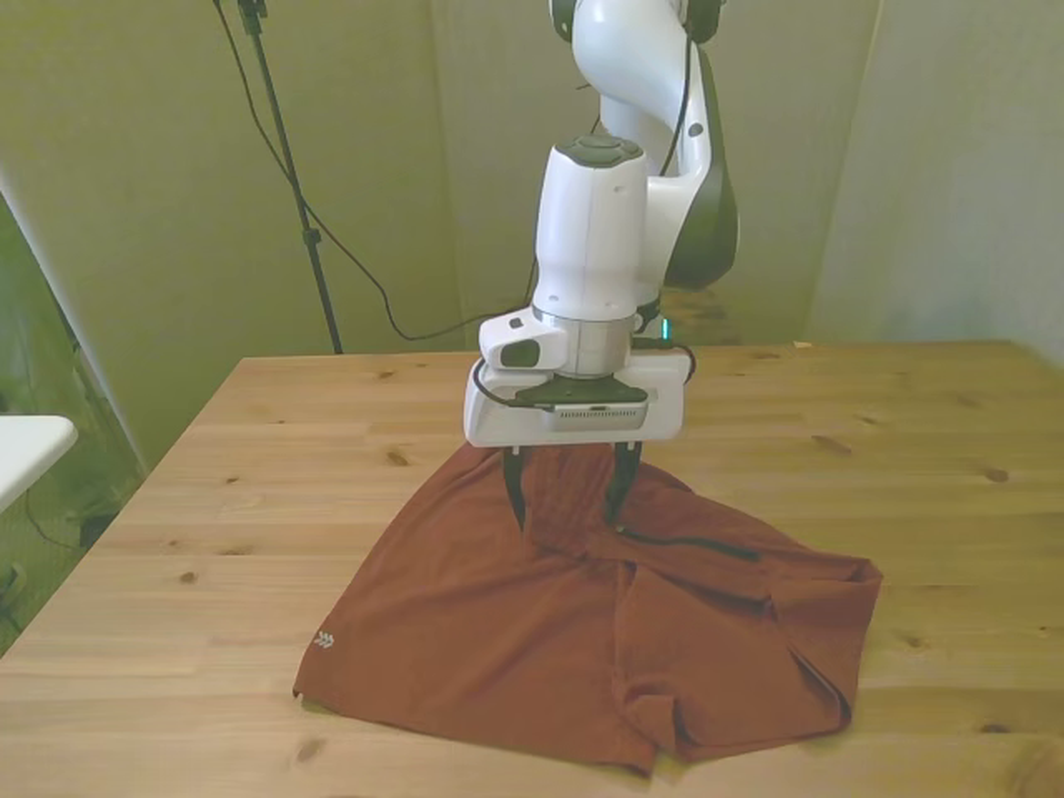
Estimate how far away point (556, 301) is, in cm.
51.8
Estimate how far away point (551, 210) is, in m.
0.495
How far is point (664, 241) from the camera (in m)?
0.559
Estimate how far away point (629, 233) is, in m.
0.493
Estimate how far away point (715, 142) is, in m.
0.595
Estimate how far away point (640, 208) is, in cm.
49.5
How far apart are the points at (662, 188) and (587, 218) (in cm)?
12.1
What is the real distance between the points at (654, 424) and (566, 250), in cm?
19.1
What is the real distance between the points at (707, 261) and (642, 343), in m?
0.089
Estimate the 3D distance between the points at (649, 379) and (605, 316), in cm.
8.9
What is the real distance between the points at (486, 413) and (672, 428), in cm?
17.5
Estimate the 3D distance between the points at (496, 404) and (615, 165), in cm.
21.7
